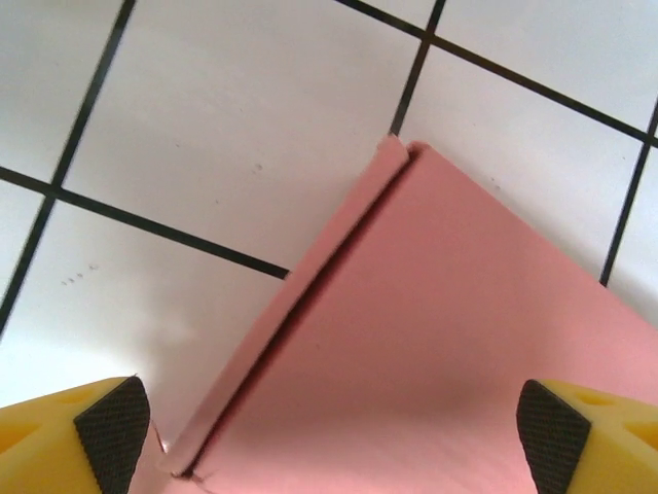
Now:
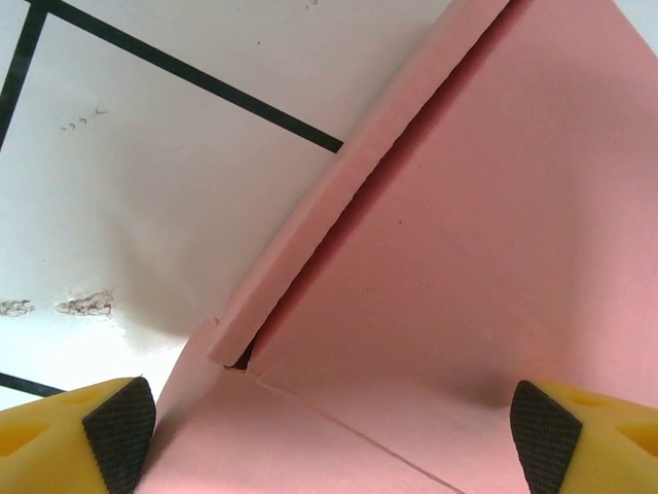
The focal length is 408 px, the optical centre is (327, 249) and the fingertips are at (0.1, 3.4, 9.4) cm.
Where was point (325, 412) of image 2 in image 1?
out of view
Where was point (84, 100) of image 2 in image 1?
[81, 260]
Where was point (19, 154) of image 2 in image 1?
[28, 305]
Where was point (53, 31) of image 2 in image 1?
[60, 212]
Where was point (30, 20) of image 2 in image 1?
[43, 206]
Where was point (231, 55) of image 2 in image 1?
[195, 213]
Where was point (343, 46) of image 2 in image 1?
[285, 197]
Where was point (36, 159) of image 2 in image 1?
[41, 308]
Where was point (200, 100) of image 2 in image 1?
[171, 250]
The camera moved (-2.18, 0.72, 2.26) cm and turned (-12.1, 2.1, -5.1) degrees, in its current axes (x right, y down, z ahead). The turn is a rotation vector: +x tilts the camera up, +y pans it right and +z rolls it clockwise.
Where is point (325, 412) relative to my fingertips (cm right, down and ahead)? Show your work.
In image 1: out of view, so can't triangulate
Estimated depth ~ 9.1 cm
Right of the camera = (x - centre x) * depth / focal length = (325 - 327) * 9.1 / 408 = 0.0 cm
Down from the camera = (y - centre y) * depth / focal length = (412 - 249) * 9.1 / 408 = 3.6 cm
Offset = (right, down, depth) - fingertips = (0.0, 3.6, 9.1) - (0.1, 3.4, 9.4) = (-0.1, 0.2, -0.3) cm
Is that point where the fingertips would close? yes
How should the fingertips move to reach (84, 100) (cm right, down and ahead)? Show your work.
In image 1: (81, 260)
Lens distortion: small
With the camera's turn undone = (81, 260) rotated by (12.1, -2.1, 5.1) degrees = (58, 148)
Disparity in y = 148 - 100 = 48 px
Pixels from centre = 148 - 249 = -101 px
Depth = (focal length * move down - pixels from centre * move ahead) / disparity = (408 * 0.72 - (-101) * 2.26) / 48 = (293.76 - (-228.26)) / 48 = 522.02 / 48 = 10.9 cm
Right of the camera = (x - centre x) * depth / focal length = (84 - 327) * 10.9 / 408 = -6.5 cm
Down from the camera = (y - centre y) * depth / focal length = (100 - 249) * 10.9 / 408 = -4.0 cm
Offset = (right, down, depth) - fingertips = (-6.5, -4.0, 10.9) - (0.1, 3.4, 9.4) = (-6.6, -7.4, 1.5) cm
Is that point where the fingertips would close? no
